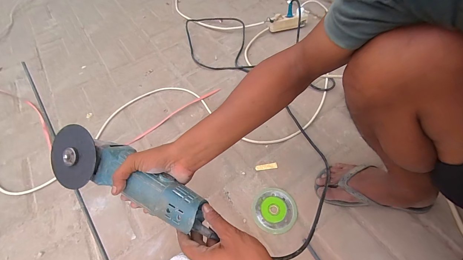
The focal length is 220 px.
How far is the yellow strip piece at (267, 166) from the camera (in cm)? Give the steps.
Opposite edges: (255, 168), (277, 165)
Actual span ≈ 6.0 cm
Span in the image = √((277 - 255)² + (168 - 165)²) = 22 px
Depth = focal length × actual span / span in the image = 220 × 6.0 / 22 = 60.0 cm
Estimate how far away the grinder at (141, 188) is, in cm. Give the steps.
Opposite edges: (52, 166), (217, 235)
Actual span ≈ 28.3 cm
Span in the image = √((217 - 52)² + (235 - 166)²) = 179 px
Depth = focal length × actual span / span in the image = 220 × 28.3 / 179 = 34.8 cm
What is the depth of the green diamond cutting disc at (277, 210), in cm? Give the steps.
Opposite edges: (274, 187), (274, 234)
Actual span ≈ 11.1 cm
Span in the image = 234 - 187 = 47 px
Depth = focal length × actual span / span in the image = 220 × 11.1 / 47 = 52.0 cm
